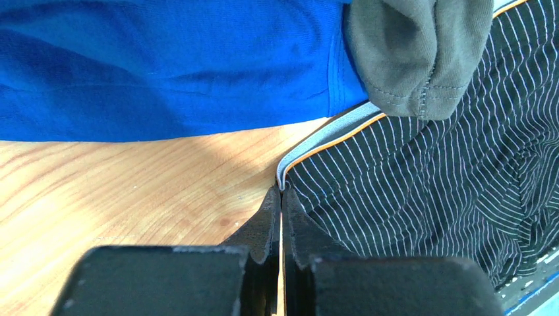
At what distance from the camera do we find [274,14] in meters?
0.095

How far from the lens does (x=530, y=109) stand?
197 millimetres

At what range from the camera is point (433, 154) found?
18.8cm

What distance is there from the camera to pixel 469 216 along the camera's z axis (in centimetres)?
23.3

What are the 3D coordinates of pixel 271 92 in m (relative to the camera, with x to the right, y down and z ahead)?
(-0.005, -0.029, 0.122)

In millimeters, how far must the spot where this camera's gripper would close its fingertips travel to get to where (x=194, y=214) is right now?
47

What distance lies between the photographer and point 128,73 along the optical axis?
103 mm

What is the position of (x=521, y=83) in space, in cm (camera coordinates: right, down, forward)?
(15.6, -5.1, 18.5)

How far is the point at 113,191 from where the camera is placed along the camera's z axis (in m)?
0.129

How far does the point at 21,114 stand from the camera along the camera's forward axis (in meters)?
0.098

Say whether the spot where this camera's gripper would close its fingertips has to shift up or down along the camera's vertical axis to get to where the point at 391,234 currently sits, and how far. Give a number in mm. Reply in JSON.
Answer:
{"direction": "down", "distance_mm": 36}

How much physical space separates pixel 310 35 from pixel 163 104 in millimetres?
64

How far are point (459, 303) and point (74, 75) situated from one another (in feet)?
0.393

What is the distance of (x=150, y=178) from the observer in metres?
0.133

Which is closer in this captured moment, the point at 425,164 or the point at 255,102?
the point at 255,102

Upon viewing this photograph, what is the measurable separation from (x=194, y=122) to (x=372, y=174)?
4.39 inches

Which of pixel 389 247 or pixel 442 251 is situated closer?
pixel 389 247

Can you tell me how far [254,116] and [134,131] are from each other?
0.051 meters

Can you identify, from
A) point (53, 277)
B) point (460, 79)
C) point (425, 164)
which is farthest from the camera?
point (425, 164)

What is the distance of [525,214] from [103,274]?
335 millimetres

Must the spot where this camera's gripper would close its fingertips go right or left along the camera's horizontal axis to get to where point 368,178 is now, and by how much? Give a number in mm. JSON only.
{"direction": "right", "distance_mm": 54}

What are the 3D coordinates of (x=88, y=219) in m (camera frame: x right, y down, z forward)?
(-0.091, 0.027, 0.131)

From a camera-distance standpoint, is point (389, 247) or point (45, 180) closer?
point (45, 180)

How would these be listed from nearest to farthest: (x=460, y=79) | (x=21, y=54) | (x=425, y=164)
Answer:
(x=21, y=54) → (x=460, y=79) → (x=425, y=164)

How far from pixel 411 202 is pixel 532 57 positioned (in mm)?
119

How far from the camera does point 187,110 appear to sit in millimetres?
121

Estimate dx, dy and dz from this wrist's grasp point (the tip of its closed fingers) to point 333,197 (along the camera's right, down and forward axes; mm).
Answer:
(32, 6, 27)
